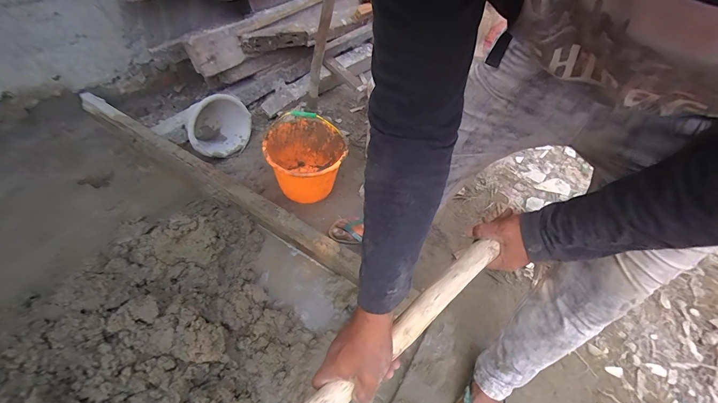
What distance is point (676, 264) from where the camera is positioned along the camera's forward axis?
456 millimetres

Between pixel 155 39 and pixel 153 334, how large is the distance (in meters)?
1.35

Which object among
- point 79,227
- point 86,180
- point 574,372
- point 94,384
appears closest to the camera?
point 94,384

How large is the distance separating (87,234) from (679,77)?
1.45m

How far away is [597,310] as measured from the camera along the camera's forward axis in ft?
1.71

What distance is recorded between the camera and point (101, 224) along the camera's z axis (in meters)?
1.11

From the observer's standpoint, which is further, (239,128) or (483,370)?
(239,128)

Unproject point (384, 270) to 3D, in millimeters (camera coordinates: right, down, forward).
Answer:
(30, 81, 376)

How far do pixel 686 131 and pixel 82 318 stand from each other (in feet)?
3.85

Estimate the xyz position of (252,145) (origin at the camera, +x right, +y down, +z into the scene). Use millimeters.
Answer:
(-473, -250, 1411)

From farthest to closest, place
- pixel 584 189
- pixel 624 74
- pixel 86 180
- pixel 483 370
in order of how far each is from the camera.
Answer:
1. pixel 584 189
2. pixel 86 180
3. pixel 483 370
4. pixel 624 74

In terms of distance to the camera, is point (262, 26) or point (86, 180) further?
point (262, 26)

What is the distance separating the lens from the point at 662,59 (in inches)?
8.48

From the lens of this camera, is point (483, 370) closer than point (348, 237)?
Yes

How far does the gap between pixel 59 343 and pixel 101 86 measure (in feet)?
3.88

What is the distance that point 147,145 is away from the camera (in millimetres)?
1192

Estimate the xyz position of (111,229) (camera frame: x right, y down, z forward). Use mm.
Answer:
(-886, 98, 1137)

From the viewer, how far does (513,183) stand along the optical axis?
1438mm

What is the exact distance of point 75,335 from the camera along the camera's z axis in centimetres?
72.4

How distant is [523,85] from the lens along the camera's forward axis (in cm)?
53.8

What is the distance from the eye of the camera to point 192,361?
0.71m

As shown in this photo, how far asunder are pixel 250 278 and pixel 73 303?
399 mm

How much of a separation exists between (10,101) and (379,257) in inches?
65.54
